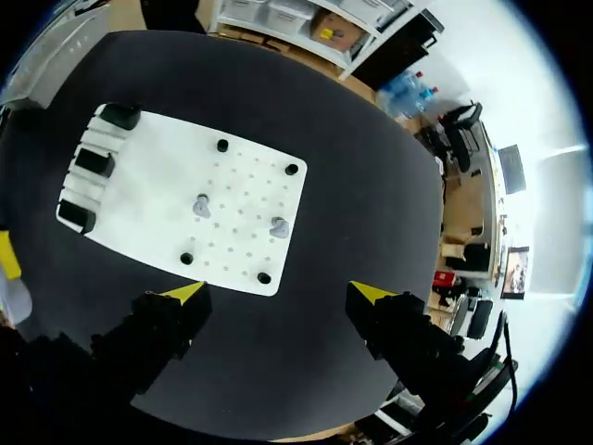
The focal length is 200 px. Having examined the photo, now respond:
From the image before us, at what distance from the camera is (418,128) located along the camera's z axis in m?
1.522

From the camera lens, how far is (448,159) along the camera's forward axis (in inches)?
59.33

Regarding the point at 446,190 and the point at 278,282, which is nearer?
the point at 278,282

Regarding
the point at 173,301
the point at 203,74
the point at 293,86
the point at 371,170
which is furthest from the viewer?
the point at 371,170

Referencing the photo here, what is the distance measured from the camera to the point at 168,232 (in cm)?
16.9

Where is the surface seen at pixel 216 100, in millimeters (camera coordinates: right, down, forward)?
(-84, -142, 200)

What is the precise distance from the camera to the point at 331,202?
23.8 centimetres

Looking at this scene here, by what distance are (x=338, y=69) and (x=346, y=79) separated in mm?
123

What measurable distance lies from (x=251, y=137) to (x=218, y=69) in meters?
0.126

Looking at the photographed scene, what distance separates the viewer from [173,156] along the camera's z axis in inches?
6.90

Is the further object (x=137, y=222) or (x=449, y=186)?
(x=449, y=186)

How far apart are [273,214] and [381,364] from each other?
13.82 inches

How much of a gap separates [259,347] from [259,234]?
137mm

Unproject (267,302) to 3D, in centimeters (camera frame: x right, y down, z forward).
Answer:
(-1.9, 9.5, 20.1)

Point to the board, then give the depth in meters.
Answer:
[148,214], 0.163 meters

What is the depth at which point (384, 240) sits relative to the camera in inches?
10.52

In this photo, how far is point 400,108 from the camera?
4.016ft

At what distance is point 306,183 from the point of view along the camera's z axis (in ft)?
0.747
